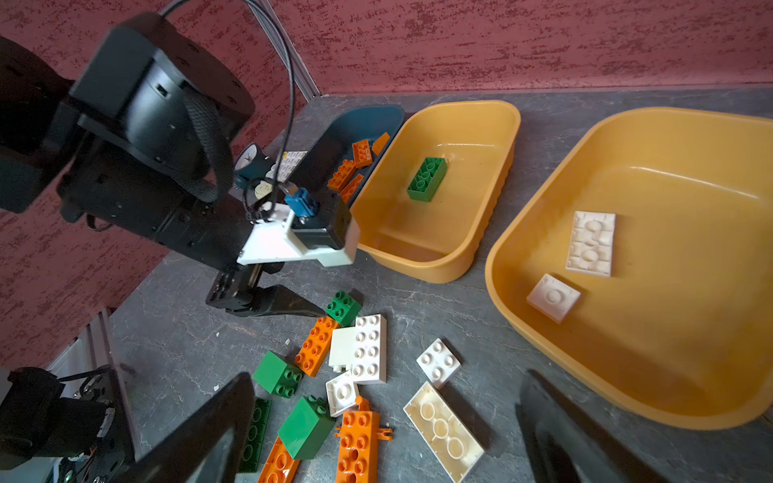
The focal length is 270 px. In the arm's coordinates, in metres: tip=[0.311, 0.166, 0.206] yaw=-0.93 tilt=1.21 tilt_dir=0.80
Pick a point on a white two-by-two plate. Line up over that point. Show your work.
White two-by-two plate: pixel (438, 362)
Spot straight below the gripper: (465, 445)
Offset right in the image ≈ -0.016 m
Offset up in the image ≈ 0.062 m
Image right, in the arm's axes = (cos(yaw), sin(yaw)) = (cos(-0.93), sin(-0.93)) = (0.598, -0.802)
Image up, in the arm's axes = (-sin(yaw), cos(yaw)) = (0.802, 0.598)
Move = offset right × image right + offset up × image up = -0.016 × (0.598, -0.802) + 0.062 × (0.802, 0.598) = (0.040, 0.050) m
Goal = tip + move = (0.311, 0.166) + (0.040, 0.050) = (0.351, 0.216) m
Length of the move = √(0.040² + 0.050²) = 0.064 m
Already lined up (within 0.02 m)? 0.064 ≥ 0.02, so no
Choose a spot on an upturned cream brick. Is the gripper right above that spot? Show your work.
Upturned cream brick: pixel (443, 431)
Spot straight below the gripper: (465, 445)
Offset right in the image ≈ -0.017 m
Offset up in the image ≈ 0.009 m
Image right, in the arm's axes = (cos(yaw), sin(yaw)) = (cos(-0.93), sin(-0.93)) = (0.598, -0.802)
Image up, in the arm's axes = (-sin(yaw), cos(yaw)) = (0.802, 0.598)
Move = offset right × image right + offset up × image up = -0.017 × (0.598, -0.802) + 0.009 × (0.802, 0.598) = (-0.003, 0.019) m
Goal = tip + move = (0.311, 0.166) + (-0.003, 0.019) = (0.308, 0.185) m
Length of the move = √((-0.003)² + 0.019²) = 0.019 m
Lined up (within 0.02 m)? 0.019 < 0.02, so yes
